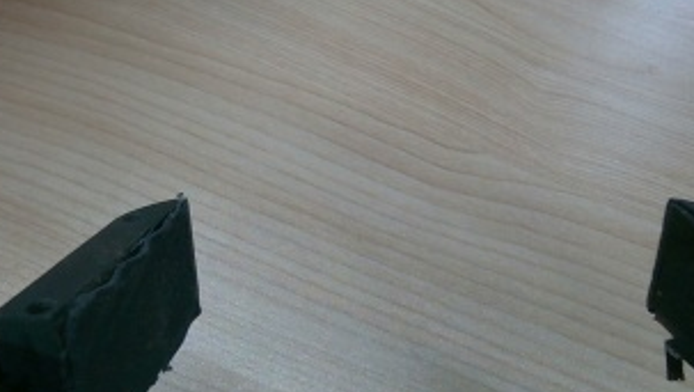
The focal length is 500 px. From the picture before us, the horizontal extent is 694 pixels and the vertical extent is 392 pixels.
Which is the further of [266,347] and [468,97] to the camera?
[468,97]

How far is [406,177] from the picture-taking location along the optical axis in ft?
0.588

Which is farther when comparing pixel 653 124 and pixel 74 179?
pixel 653 124

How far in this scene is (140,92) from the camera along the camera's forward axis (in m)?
0.188

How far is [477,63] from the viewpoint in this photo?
0.219 metres

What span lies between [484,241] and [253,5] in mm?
145

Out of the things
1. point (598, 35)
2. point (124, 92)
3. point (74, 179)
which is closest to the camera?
point (74, 179)

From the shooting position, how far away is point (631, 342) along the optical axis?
0.153 m

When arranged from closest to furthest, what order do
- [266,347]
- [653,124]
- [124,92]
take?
[266,347] < [124,92] < [653,124]

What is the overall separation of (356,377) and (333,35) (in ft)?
0.473

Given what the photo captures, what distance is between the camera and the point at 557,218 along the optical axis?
0.579 feet

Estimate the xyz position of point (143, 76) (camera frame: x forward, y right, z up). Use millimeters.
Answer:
(192, -77, 45)

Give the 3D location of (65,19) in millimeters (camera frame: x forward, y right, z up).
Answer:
(205, -113, 71)

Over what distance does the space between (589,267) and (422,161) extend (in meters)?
0.069

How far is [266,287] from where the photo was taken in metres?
0.151

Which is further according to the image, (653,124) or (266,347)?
(653,124)

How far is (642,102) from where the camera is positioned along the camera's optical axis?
21.8 centimetres

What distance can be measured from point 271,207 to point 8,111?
0.098 meters

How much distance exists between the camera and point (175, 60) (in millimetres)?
199

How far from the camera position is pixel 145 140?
176 mm

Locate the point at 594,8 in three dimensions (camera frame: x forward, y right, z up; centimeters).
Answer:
(25.6, 13.3, 10.1)

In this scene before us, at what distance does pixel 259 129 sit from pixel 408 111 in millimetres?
59

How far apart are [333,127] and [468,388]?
0.102m
